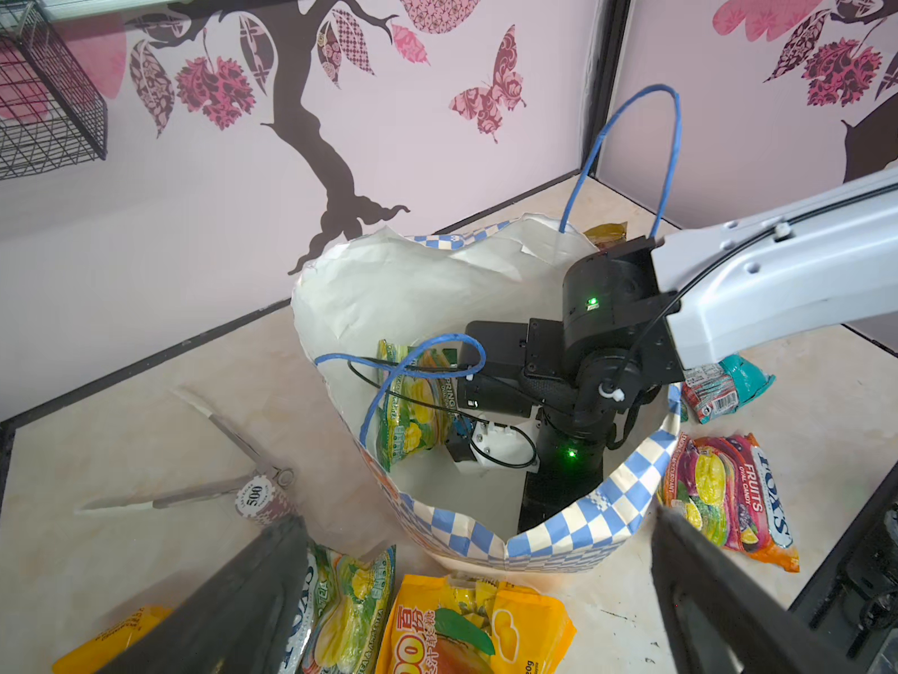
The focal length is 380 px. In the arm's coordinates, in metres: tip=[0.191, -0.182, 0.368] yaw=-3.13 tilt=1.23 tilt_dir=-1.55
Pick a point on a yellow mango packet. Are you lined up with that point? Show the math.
Yellow mango packet: at (462, 625)
Spot straight below the gripper: (490, 650)
Error right in the picture: about -0.023 m
Error up in the picture: about 0.015 m
Picture right, in the arm's axes = (cos(yaw), sin(yaw)) = (cos(-3.13), sin(-3.13)) = (-1.000, -0.012)
Picture up, in the arm's axes = (-sin(yaw), cos(yaw)) = (0.012, -1.000)
Move = error right * picture right + error up * picture up = -0.023 * (-1.000, -0.012) + 0.015 * (0.012, -1.000) = (0.023, -0.015) m
Goal = tip + move = (0.191, -0.182) + (0.023, -0.015) = (0.214, -0.197) m
Length of the move = sqrt(0.023^2 + (-0.015)^2) = 0.027 m
Lined up (within 0.02 m)? 0.027 >= 0.02, so no
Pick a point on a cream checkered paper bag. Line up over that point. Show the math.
Cream checkered paper bag: at (398, 291)
Spot straight below the gripper: (490, 650)
Error right in the picture: about -0.088 m
Error up in the picture: about 0.279 m
Picture right, in the arm's axes = (cos(yaw), sin(yaw)) = (cos(-3.13), sin(-3.13)) = (-1.000, -0.012)
Picture up, in the arm's axes = (-sin(yaw), cos(yaw)) = (0.012, -1.000)
Move = error right * picture right + error up * picture up = -0.088 * (-1.000, -0.012) + 0.279 * (0.012, -1.000) = (0.091, -0.278) m
Goal = tip + move = (0.191, -0.182) + (0.091, -0.278) = (0.282, -0.460) m
Length of the move = sqrt(0.091^2 + (-0.278)^2) = 0.293 m
Already lined up (within 0.02 m)? 0.293 >= 0.02, so no
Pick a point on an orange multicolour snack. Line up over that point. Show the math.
Orange multicolour snack: at (716, 485)
Spot straight below the gripper: (490, 650)
Error right in the picture: about 0.249 m
Error up in the picture: about 0.130 m
Picture right, in the arm's axes = (cos(yaw), sin(yaw)) = (cos(-3.13), sin(-3.13)) = (-1.000, -0.012)
Picture up, in the arm's axes = (-sin(yaw), cos(yaw)) = (0.012, -1.000)
Move = error right * picture right + error up * picture up = 0.249 * (-1.000, -0.012) + 0.130 * (0.012, -1.000) = (-0.247, -0.133) m
Goal = tip + move = (0.191, -0.182) + (-0.247, -0.133) = (-0.056, -0.315) m
Length of the move = sqrt((-0.247)^2 + (-0.133)^2) = 0.281 m
Already lined up (within 0.02 m)? 0.281 >= 0.02, so no
